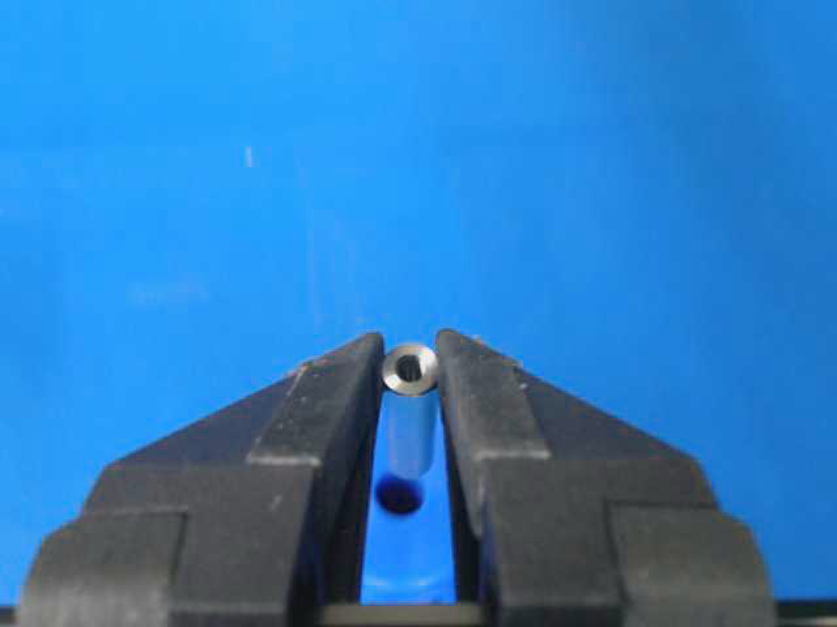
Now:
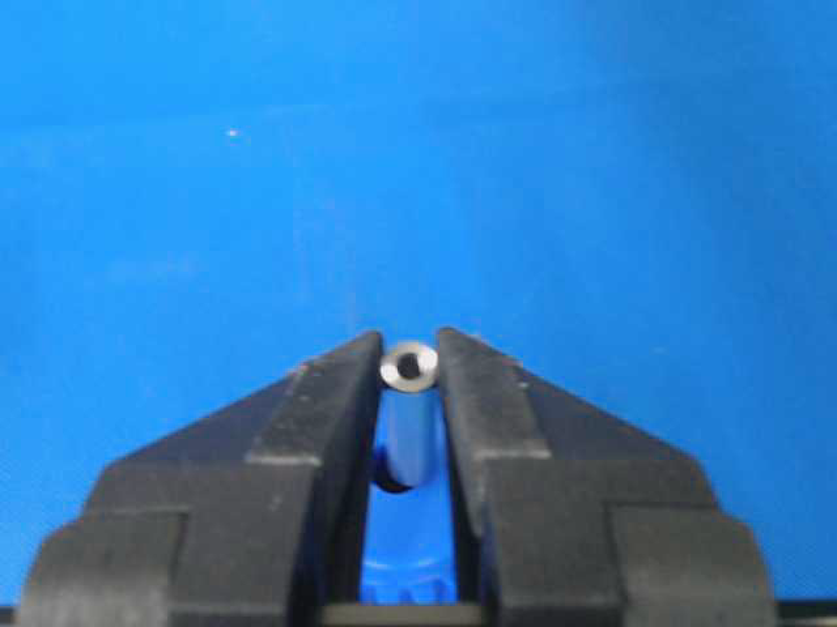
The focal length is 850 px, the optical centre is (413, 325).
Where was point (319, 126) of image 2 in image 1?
[338, 181]
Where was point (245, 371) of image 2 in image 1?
hidden
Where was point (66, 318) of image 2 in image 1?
[100, 360]
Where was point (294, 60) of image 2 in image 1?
[316, 118]
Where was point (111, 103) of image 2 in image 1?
[144, 156]
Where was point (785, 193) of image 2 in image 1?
[772, 256]
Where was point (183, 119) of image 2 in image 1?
[211, 172]
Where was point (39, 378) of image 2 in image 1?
[75, 416]
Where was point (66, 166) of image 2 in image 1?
[101, 215]
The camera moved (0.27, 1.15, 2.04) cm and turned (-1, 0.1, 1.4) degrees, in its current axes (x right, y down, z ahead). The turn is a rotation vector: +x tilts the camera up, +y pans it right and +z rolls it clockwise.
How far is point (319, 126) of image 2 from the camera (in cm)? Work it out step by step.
In image 1: (338, 181)
Lens distortion: small
Corrected for the turn = (338, 181) rotated by (1, -0.1, -1.4) degrees = (333, 168)
Disparity in y = 168 - 126 = 42 px
Pixels from centre = 168 - 325 = -157 px
Depth = (focal length · move down - pixels from centre · move ahead) / disparity = (850 · 1.15 - (-157) · 2.04) / 42 = (977.5 - (-320.28)) / 42 = 1297.78 / 42 = 30.9 cm
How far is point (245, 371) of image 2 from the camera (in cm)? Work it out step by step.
In image 1: hidden, so can't triangulate
Depth by eye ≈ 25.7 cm
